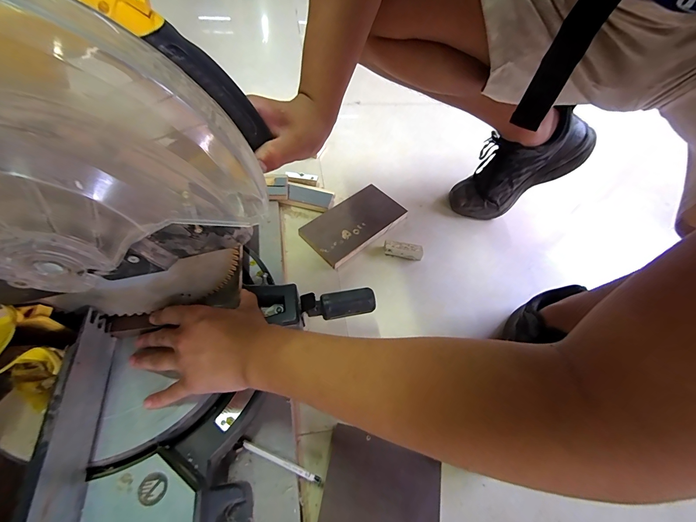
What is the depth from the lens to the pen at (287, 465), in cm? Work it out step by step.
Opposite edges: (242, 442), (322, 482)
Actual size parallel to the image plane: about 10.7 cm
Apparent size = sqrt((322 - 242)^2 + (482 - 442)^2) = 89 px
Focal length: about 310 px
Distance = focal length * actual size / apparent size = 310 * 10.7 / 89 = 37.3 cm
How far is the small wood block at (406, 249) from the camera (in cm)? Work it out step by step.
Opposite edges: (383, 247), (423, 254)
Actual size parallel to the image plane: about 7.5 cm
Apparent size = sqrt((423 - 383)^2 + (254 - 247)^2) = 41 px
Distance = focal length * actual size / apparent size = 310 * 7.5 / 41 = 56.7 cm
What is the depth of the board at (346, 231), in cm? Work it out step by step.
Opposite edges: (315, 251), (389, 196)
Actual size parallel to the image plane: about 18.0 cm
Apparent size = sqrt((389 - 315)^2 + (251 - 196)^2) = 92 px
Distance = focal length * actual size / apparent size = 310 * 18.0 / 92 = 60.7 cm
